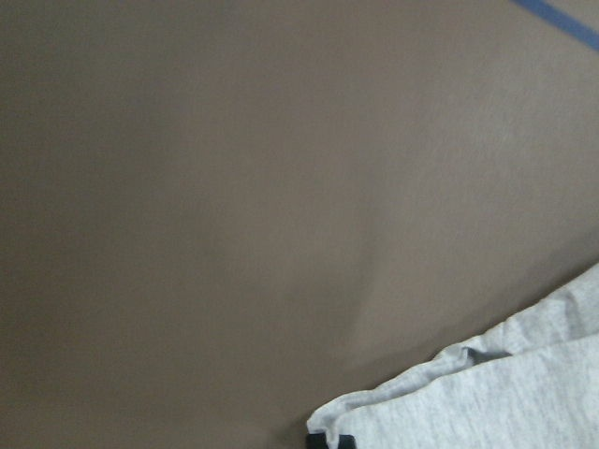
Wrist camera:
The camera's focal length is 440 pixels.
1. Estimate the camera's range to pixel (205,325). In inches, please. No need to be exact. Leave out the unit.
7
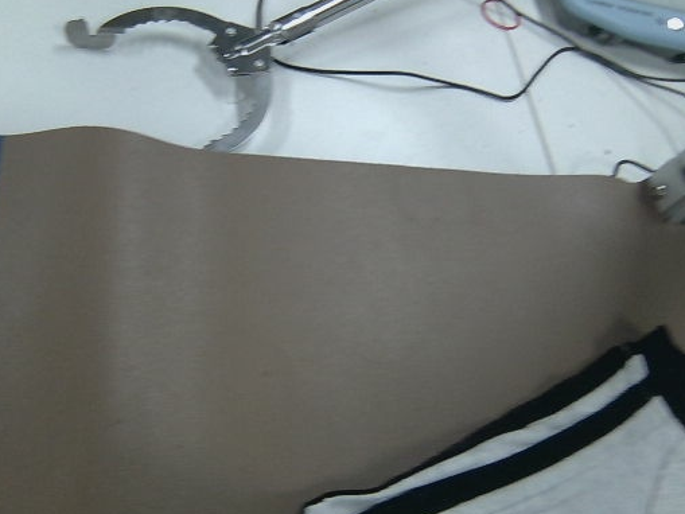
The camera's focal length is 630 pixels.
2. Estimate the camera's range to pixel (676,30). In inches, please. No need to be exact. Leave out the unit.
27
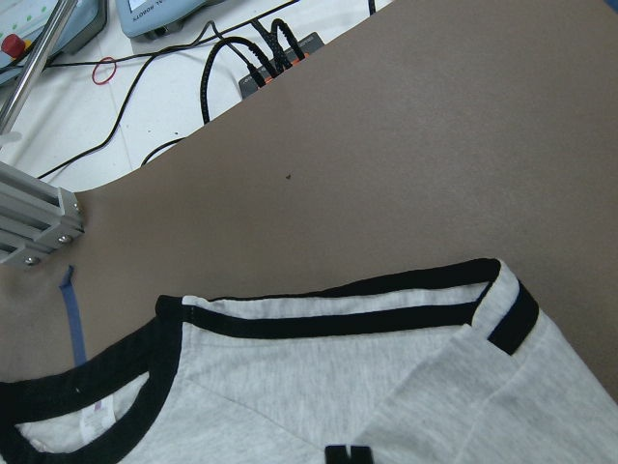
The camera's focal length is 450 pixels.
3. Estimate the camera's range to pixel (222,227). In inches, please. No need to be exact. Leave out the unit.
12
